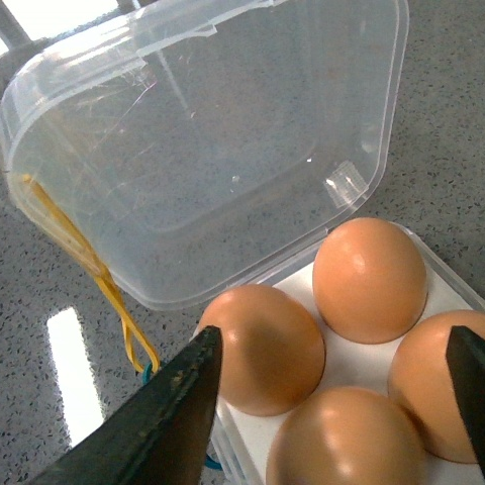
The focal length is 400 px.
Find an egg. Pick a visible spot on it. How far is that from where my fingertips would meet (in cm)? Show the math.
Where the fingertips would meet: at (327, 337), depth ≈ 10.0 cm
Egg: at (348, 437), depth ≈ 9.8 cm
Forward = object depth - fingertip depth = 9.8 - 10.0 = -0.2 cm
Right of the fingertips ≈ 0.5 cm
Down from the fingertips ≈ 2.4 cm
Total distance = √(forward² + right² + down²) = √((-0.2)² + 0.5² + 2.4²) = 2.5 cm
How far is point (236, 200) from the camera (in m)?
0.248
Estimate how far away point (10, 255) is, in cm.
25.0
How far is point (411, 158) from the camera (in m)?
0.236
